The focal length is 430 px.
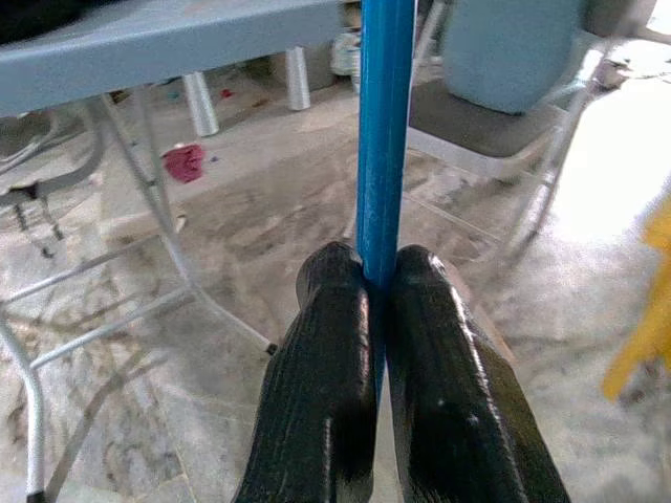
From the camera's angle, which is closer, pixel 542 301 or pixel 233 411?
pixel 233 411

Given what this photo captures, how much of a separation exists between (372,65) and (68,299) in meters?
1.240

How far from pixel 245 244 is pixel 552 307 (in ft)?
2.756

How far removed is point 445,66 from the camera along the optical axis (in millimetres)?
1015

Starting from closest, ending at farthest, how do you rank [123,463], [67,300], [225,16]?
[225,16] < [123,463] < [67,300]

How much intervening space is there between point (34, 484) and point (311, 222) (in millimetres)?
864

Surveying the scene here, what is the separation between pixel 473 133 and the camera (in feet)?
2.925

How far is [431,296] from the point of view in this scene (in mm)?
75

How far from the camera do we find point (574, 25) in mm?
848

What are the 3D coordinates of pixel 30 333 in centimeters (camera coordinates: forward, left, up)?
(101.9, 71.9, -20.9)

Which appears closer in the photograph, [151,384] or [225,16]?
[225,16]

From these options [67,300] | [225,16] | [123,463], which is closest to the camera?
[225,16]

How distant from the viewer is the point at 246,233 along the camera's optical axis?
1.262 metres

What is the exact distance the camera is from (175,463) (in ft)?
2.652

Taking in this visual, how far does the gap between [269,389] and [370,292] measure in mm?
31

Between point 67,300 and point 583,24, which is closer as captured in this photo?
point 583,24

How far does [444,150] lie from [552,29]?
31.8 centimetres

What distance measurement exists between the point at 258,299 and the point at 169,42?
0.771 meters

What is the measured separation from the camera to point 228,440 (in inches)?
32.90

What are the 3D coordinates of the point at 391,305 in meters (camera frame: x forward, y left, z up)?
(0.081, -0.011, -0.011)

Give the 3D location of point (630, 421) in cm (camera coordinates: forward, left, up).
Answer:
(87.9, -61.3, -36.2)

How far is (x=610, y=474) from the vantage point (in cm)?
80.7

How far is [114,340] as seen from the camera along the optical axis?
3.288 ft
